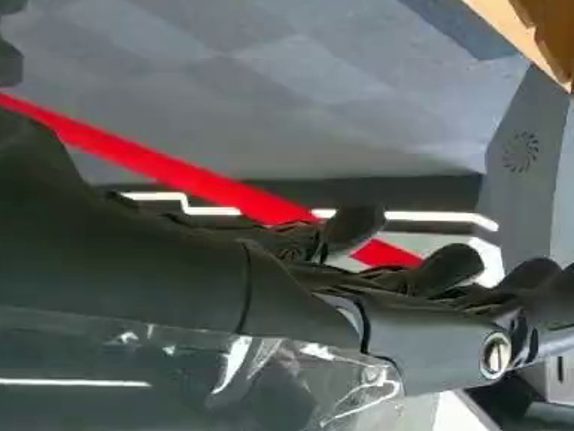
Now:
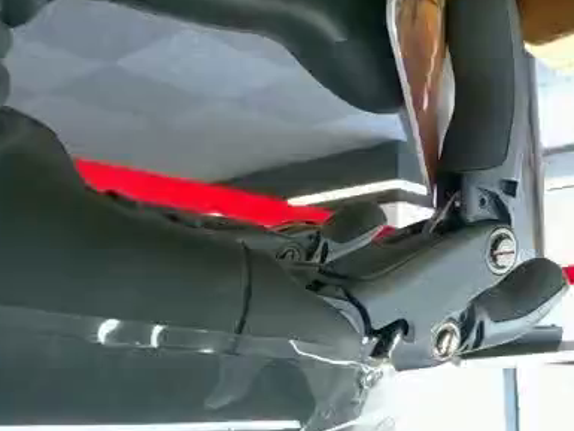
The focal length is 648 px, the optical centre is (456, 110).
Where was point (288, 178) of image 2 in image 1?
[370, 190]
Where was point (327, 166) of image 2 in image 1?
[409, 186]
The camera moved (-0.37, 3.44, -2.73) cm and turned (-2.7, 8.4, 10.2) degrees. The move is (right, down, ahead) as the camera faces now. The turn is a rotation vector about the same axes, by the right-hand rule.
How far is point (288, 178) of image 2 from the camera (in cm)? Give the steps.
Match in image 1: (370, 190)
Lens distortion: small
Without the rotation = (370, 190) rotated by (2.7, -8.4, -10.2) degrees = (285, 184)
Disparity in y = 184 - 178 = 6 px, too small to triangulate
Depth ≈ 390.8 cm
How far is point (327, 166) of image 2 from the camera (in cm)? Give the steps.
Match in image 1: (409, 186)
Lens distortion: small
Without the rotation = (409, 186) rotated by (2.7, -8.4, -10.2) degrees = (325, 172)
Disparity in y = 172 - 166 = 6 px, too small to triangulate
Depth ≈ 373.0 cm
